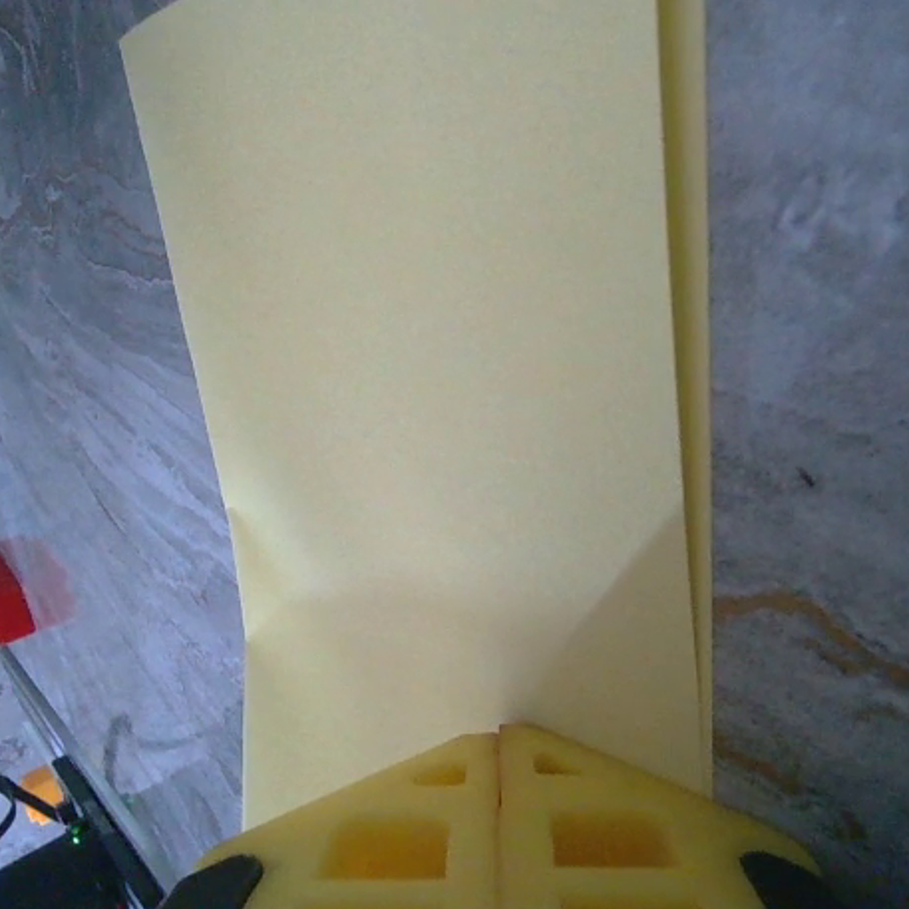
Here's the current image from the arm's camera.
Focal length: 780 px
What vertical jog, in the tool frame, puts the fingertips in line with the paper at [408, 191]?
Up 2.5 inches
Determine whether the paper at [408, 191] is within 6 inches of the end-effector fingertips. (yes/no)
Yes
